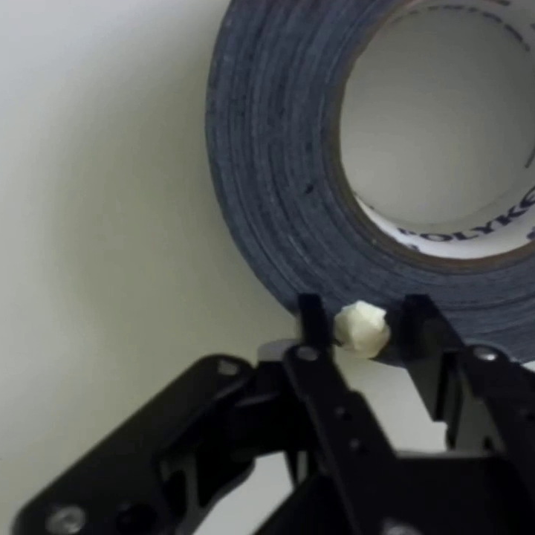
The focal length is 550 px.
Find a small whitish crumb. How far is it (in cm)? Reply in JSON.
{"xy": [363, 330], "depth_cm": 16.3}
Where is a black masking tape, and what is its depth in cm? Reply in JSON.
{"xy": [289, 170], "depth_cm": 16.2}
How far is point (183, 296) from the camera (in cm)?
22.7
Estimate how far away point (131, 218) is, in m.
0.218
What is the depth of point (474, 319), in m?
0.172
